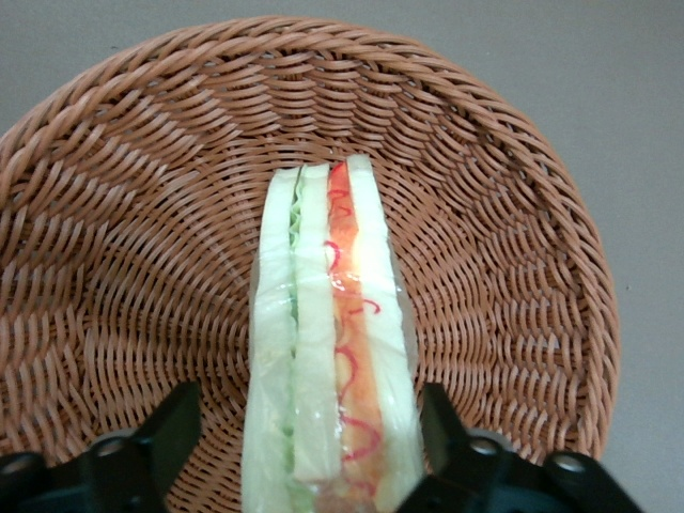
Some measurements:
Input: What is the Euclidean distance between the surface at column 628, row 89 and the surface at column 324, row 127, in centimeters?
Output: Around 19.2 centimeters.
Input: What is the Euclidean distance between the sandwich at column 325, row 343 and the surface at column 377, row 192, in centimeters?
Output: Around 7.5 centimeters.
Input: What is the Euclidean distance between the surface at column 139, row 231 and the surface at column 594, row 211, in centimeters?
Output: Around 25.9 centimeters.
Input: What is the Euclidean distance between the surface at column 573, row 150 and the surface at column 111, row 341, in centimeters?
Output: Around 27.9 centimeters.
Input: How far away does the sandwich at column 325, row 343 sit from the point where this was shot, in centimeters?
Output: Around 12.9 centimeters.
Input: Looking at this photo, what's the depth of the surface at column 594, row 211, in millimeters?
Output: Around 251 millimeters.
